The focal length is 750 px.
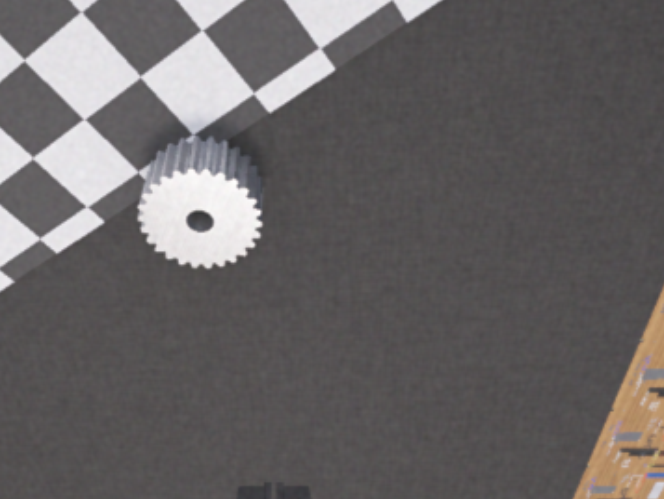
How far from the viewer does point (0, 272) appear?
250 millimetres

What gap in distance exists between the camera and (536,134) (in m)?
0.23

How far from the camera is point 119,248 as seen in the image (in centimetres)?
24.7

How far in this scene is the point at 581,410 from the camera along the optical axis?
31.2 cm

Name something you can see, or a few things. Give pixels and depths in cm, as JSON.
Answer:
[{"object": "gear", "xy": [209, 188], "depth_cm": 21.2}]

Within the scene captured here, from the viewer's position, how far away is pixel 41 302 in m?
0.26

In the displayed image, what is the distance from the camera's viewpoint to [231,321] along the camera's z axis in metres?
0.27

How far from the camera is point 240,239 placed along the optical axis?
0.734 ft
